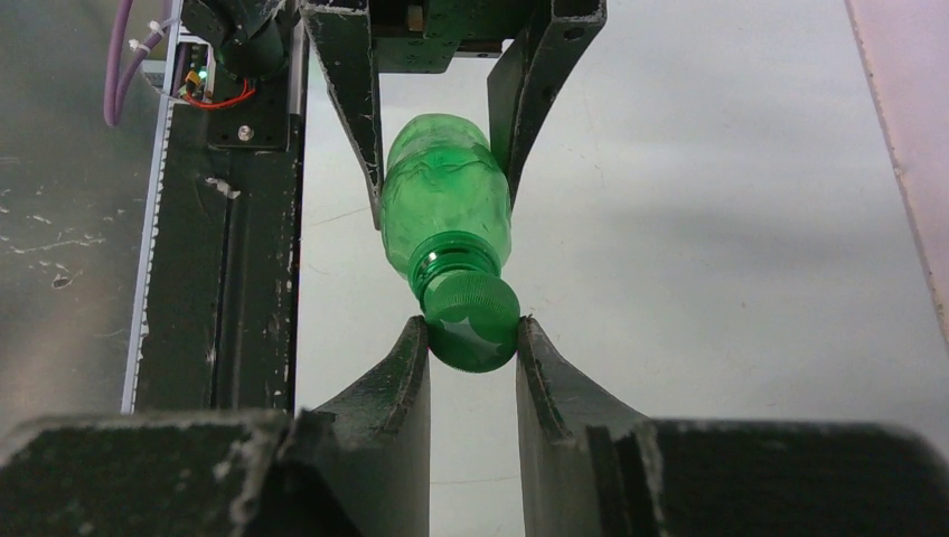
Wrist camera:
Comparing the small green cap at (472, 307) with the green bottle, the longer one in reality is the green bottle.
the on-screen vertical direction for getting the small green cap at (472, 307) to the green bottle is up
